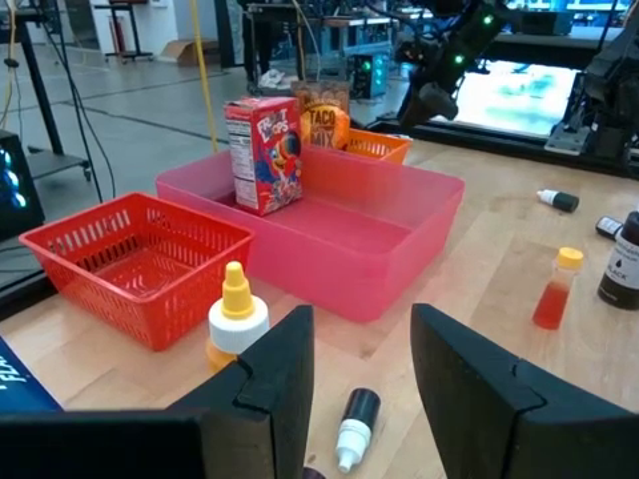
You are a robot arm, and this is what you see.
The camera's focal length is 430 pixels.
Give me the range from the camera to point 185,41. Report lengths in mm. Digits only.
5807
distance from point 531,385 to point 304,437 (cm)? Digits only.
4.6
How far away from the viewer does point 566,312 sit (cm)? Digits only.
35.0
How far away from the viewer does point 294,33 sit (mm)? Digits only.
4464
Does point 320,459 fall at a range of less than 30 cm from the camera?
yes
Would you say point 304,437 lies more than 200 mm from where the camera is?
no
